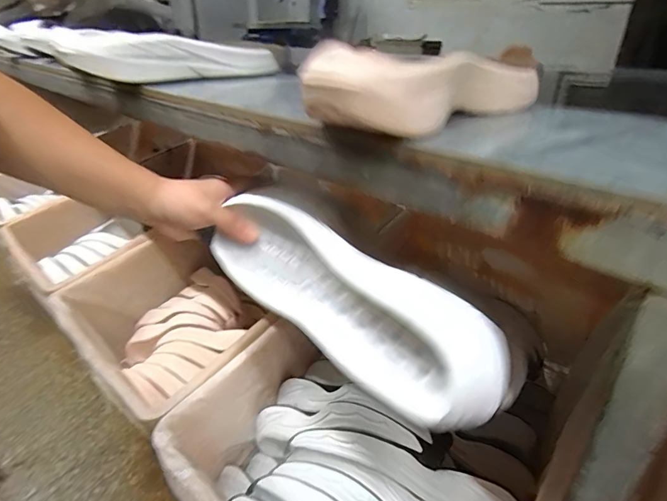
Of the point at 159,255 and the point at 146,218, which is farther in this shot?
the point at 159,255

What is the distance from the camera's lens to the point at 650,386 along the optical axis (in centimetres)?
19.7

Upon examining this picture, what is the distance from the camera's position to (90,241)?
3.737 ft

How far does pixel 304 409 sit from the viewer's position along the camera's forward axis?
2.218 ft

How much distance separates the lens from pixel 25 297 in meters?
1.731

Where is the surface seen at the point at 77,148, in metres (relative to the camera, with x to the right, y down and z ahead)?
(-0.236, -0.095, 0.387)

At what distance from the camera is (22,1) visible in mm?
1360

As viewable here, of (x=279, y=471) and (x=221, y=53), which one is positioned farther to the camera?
(x=279, y=471)

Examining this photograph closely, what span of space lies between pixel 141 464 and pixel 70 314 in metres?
0.509

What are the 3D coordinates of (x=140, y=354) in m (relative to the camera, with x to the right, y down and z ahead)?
(-0.446, 0.238, 0.978)

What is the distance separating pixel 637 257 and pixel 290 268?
0.279 metres

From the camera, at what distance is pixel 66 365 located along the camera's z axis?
1.414 meters

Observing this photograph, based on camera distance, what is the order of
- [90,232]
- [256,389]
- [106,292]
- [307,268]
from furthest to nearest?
[90,232]
[106,292]
[256,389]
[307,268]

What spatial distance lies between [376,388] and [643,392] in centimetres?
16.7

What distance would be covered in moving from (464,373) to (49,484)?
1.188 meters

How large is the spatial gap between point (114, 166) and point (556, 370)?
2.889 ft

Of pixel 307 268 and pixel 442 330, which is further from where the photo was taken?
pixel 307 268

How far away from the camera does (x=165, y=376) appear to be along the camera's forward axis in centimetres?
81.2

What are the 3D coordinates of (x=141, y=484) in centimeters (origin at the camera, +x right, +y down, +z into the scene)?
(-47.2, 57.3, 105.1)

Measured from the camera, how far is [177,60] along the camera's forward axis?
1.565 ft

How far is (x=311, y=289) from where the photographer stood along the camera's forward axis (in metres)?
0.389

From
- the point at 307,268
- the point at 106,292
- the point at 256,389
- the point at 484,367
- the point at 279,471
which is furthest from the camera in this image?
the point at 106,292

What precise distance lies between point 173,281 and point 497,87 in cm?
92.2
